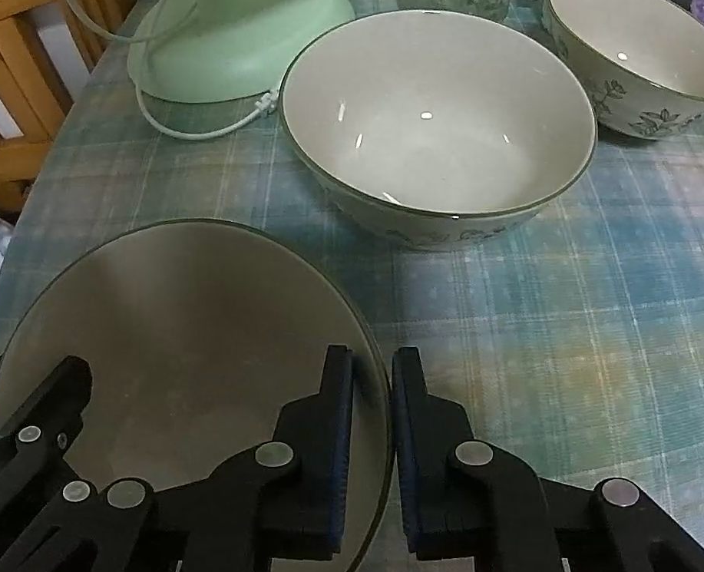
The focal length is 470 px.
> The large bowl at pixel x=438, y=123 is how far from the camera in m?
About 0.215 meters.
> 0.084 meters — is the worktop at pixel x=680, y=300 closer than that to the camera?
nope
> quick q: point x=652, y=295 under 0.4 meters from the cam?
yep
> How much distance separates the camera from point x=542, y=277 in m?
Maybe 0.211 meters.
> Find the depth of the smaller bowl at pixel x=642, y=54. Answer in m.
Its depth is about 0.240 meters.
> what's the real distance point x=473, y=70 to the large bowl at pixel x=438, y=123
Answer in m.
My estimate is 0.032 meters.
